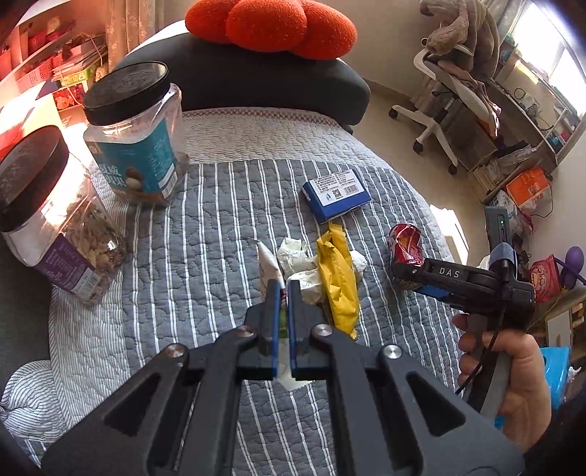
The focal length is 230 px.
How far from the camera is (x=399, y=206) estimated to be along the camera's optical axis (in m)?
0.359

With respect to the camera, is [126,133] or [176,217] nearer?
[126,133]

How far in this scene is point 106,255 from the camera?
0.186 metres

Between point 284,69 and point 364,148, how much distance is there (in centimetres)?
22.3

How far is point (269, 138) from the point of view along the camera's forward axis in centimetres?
35.0

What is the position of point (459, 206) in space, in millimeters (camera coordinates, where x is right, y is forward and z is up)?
(955, 942, 131)

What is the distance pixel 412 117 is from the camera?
1.143 m

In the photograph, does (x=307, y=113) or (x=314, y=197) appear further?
(x=307, y=113)

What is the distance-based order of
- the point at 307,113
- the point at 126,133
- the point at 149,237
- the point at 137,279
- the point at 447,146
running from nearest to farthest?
the point at 126,133, the point at 137,279, the point at 149,237, the point at 307,113, the point at 447,146

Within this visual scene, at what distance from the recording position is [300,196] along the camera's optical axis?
31.2cm

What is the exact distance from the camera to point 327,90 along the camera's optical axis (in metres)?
0.390

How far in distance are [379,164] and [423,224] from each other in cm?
14.1

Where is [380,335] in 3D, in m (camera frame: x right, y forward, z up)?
(0.124, 0.245, -0.134)

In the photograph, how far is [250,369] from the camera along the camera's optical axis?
2.39 inches

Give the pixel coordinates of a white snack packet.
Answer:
(269, 262)

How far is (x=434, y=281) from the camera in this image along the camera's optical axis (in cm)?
17.7

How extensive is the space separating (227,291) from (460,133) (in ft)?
6.611

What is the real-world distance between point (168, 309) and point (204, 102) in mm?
359
